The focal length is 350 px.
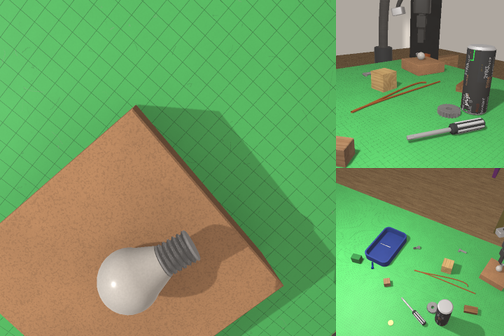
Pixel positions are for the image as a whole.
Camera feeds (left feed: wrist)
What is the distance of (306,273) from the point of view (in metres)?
0.200

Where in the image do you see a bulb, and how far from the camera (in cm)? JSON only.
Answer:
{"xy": [142, 273], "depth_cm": 13.2}

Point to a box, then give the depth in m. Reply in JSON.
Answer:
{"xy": [108, 217], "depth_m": 0.150}

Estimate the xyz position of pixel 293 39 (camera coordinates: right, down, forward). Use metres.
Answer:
(0.061, -0.062, 0.170)

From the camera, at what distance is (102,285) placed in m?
0.133

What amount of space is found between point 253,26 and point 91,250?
130mm

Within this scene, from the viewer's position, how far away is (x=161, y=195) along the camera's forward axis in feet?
0.488

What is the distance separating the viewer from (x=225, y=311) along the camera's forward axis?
0.163m

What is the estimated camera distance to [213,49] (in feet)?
0.556

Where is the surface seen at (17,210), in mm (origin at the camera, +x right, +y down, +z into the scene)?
(-65, 18, 148)

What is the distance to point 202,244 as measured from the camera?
0.508 feet

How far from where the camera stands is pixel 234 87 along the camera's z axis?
17.4 cm

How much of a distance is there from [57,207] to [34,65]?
0.236 ft

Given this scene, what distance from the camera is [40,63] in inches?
6.57

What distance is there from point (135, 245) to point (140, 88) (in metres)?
0.076

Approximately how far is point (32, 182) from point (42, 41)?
0.233ft
